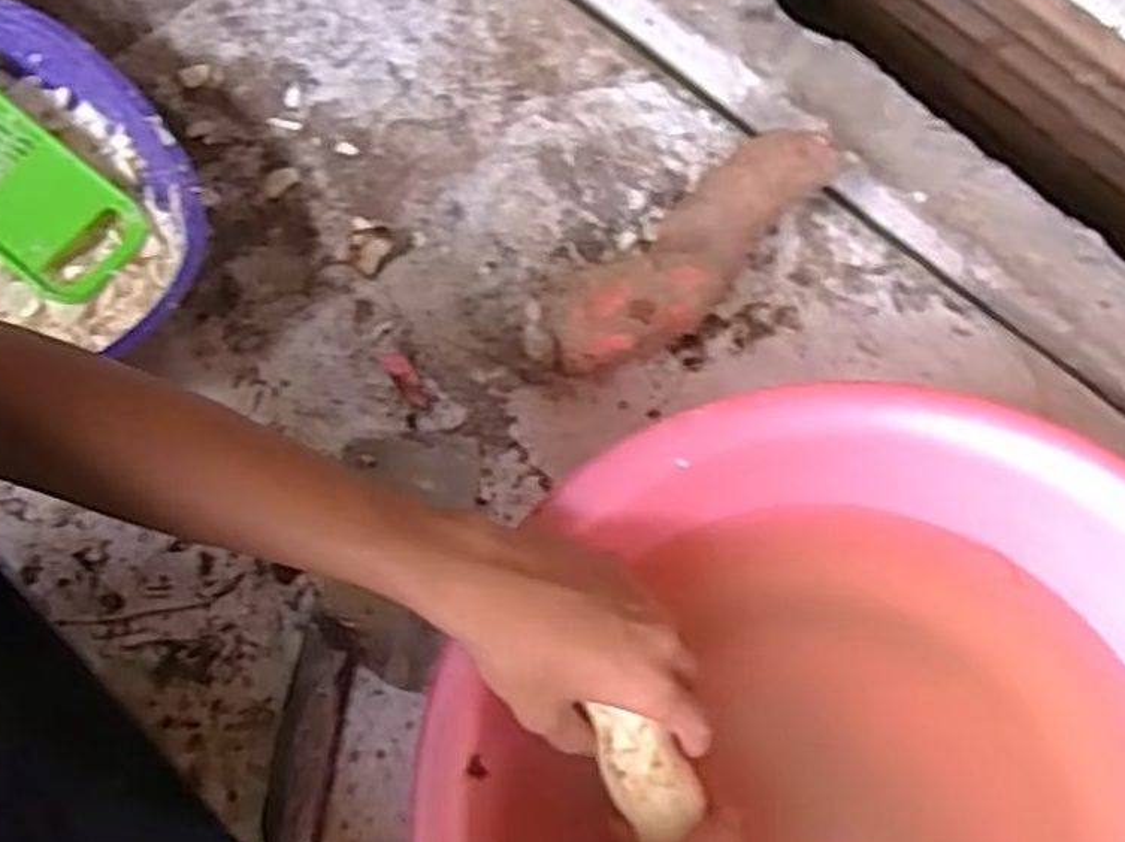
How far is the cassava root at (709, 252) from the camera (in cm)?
64.0
